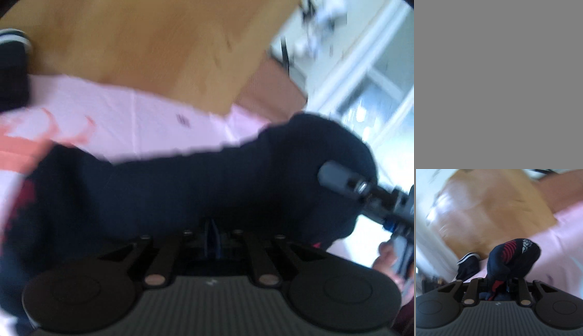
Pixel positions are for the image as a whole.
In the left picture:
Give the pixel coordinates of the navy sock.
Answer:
[181, 191]

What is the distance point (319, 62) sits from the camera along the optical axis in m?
0.513

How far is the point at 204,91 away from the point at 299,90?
0.361 metres

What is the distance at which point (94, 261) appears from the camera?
0.062m

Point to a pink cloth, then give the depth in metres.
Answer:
(145,124), 0.319 metres

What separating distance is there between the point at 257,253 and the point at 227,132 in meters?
0.456

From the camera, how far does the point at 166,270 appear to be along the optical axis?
6.4 cm

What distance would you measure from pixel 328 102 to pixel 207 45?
57.5 centimetres

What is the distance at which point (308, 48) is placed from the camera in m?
0.422

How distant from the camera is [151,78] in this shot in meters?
0.373

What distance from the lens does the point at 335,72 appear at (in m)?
0.571

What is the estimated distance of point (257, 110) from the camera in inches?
22.58

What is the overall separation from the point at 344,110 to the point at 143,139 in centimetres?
81.0

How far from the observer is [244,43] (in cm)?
38.6

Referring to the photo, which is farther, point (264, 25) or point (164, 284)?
point (264, 25)

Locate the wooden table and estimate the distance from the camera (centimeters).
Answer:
[145, 44], 30.7 centimeters

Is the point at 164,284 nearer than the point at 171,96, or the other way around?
the point at 164,284

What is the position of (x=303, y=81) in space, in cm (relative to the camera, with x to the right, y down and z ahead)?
(33.2, -33.9, 55.9)

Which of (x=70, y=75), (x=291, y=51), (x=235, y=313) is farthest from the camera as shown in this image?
(x=291, y=51)

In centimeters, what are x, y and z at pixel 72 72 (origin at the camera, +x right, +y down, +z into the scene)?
(-28.3, -21.3, 26.9)
